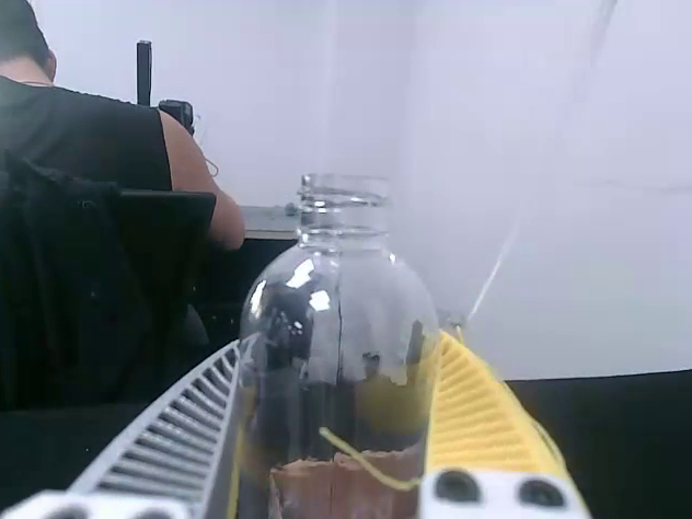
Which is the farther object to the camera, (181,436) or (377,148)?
(377,148)

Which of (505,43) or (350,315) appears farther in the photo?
(505,43)

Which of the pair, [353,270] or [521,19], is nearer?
[353,270]

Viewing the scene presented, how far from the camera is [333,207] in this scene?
10.4 cm

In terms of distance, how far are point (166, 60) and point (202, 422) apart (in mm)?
2059

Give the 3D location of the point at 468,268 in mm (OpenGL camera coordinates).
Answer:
(311, -24, -1280)

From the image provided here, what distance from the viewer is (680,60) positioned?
0.749 metres

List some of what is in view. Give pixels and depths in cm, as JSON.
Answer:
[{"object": "bottle", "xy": [343, 315], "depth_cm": 9.8}]

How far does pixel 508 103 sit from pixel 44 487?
109.9 centimetres

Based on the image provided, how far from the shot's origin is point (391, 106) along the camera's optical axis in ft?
5.452

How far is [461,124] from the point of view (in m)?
1.307

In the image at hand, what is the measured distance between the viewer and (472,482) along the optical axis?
0.078 meters

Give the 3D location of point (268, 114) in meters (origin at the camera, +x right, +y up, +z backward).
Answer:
(-0.300, 0.563, -1.923)

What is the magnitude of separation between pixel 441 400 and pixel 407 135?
5.050 feet

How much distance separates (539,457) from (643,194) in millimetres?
852

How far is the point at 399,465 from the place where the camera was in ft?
0.333

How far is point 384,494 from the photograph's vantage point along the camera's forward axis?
3.98 inches

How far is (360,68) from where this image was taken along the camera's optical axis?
5.843 ft
